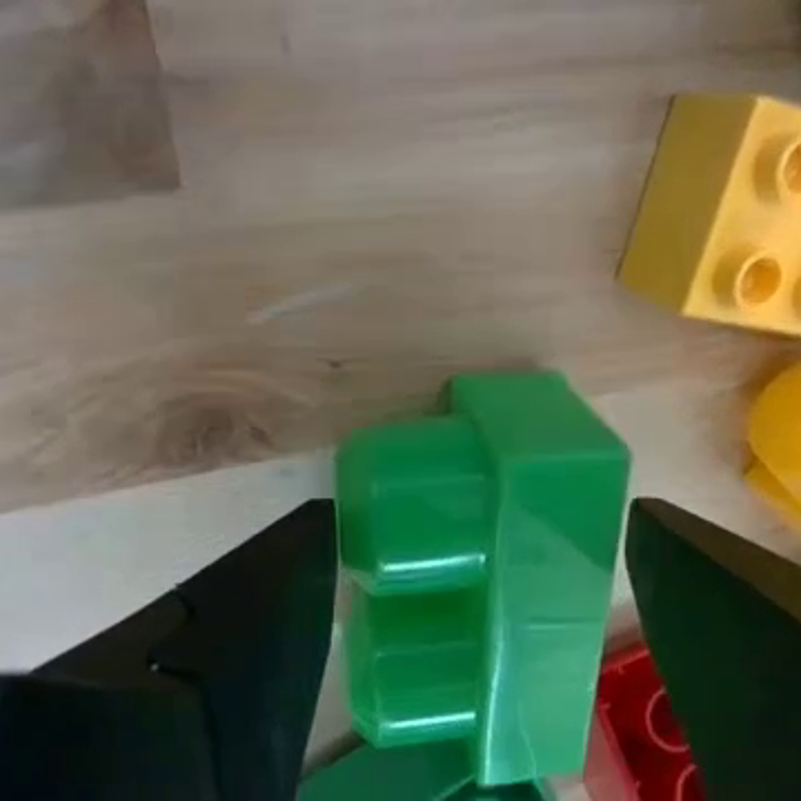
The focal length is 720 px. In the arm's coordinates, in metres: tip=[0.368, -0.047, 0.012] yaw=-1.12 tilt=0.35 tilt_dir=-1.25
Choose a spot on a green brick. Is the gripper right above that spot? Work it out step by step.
Green brick: at (477, 568)
Going straight down, the gripper lands at: (493, 532)
Gap right in the image ≈ -0.007 m
Gap up in the image ≈ 0.001 m
Image right, in the arm's axes = (cos(yaw), sin(yaw)) = (cos(-1.12), sin(-1.12)) = (0.436, -0.900)
Image up, in the arm's axes = (-sin(yaw), cos(yaw)) = (0.900, 0.436)
Move = gap right · image right + gap up · image up = -0.007 · (0.436, -0.900) + 0.001 · (0.900, 0.436) = (-0.002, 0.007) m
New position = tip + move = (0.368, -0.047) + (-0.002, 0.007) = (0.366, -0.040) m
Length of the move = √((-0.002)² + 0.007²) = 0.007 m
Lined up (within 0.02 m)? 0.007 < 0.02, so yes
